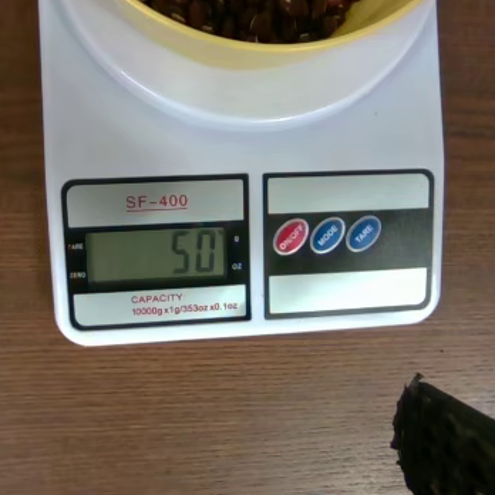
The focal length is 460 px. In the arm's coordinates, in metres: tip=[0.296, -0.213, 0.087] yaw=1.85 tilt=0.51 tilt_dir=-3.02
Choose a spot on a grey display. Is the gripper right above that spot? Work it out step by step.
Grey display: pixel (147, 253)
Spot straight below the gripper: (167, 338)
Error right in the image ≈ -0.008 m
Error up in the image ≈ 0.031 m
Image right, in the arm's axes = (cos(yaw), sin(yaw)) = (cos(1.85), sin(1.85)) = (-0.276, 0.961)
Image up, in the arm's axes = (-sin(yaw), cos(yaw)) = (-0.961, -0.276)
Move = error right × image right + error up × image up = -0.008 × (-0.276, 0.961) + 0.031 × (-0.961, -0.276) = (-0.028, -0.016) m
Target = tip + move = (0.296, -0.213) + (-0.028, -0.016) = (0.268, -0.229) m
Distance to move = √((-0.028)² + (-0.016)²) = 0.032 m
Lined up (within 0.02 m)? 0.032 ≥ 0.02, so no
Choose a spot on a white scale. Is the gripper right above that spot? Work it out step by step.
White scale: pixel (243, 184)
Spot straight below the gripper: (167, 338)
Error right in the image ≈ 0.027 m
Error up in the image ≈ 0.058 m
Image right, in the arm's axes = (cos(yaw), sin(yaw)) = (cos(1.85), sin(1.85)) = (-0.276, 0.961)
Image up, in the arm's axes = (-sin(yaw), cos(yaw)) = (-0.961, -0.276)
Move = error right × image right + error up × image up = 0.027 × (-0.276, 0.961) + 0.058 × (-0.961, -0.276) = (-0.063, 0.010) m
Target = tip + move = (0.296, -0.213) + (-0.063, 0.010) = (0.233, -0.203) m
Distance to move = √((-0.063)² + 0.010²) = 0.064 m
Lined up (within 0.02 m)? 0.064 ≥ 0.02, so no
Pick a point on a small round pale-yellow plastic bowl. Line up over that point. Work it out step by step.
Small round pale-yellow plastic bowl: pixel (197, 40)
Spot straight below the gripper: (167, 338)
Error right in the image ≈ 0.003 m
Error up in the image ≈ 0.082 m
Image right, in the arm's axes = (cos(yaw), sin(yaw)) = (cos(1.85), sin(1.85)) = (-0.276, 0.961)
Image up, in the arm's axes = (-sin(yaw), cos(yaw)) = (-0.961, -0.276)
Move = error right × image right + error up × image up = 0.003 × (-0.276, 0.961) + 0.082 × (-0.961, -0.276) = (-0.080, -0.020) m
Target = tip + move = (0.296, -0.213) + (-0.080, -0.020) = (0.216, -0.233) m
Distance to move = √((-0.080)² + (-0.020)²) = 0.082 m
Already lined up (within 0.02 m)? 0.082 ≥ 0.02, so no
